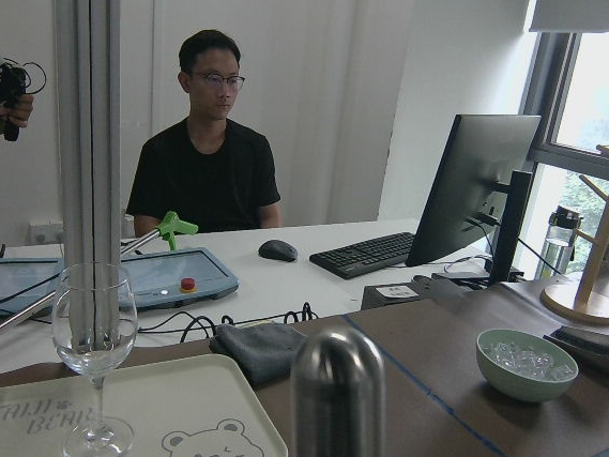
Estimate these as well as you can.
[request] How much more distant than pixel (196, 374) is pixel (462, 314)?
[reply] around 264 millimetres
[request] Which is farther from the spot the photo was taken from, pixel (264, 303) or pixel (485, 60)?
[reply] pixel (485, 60)
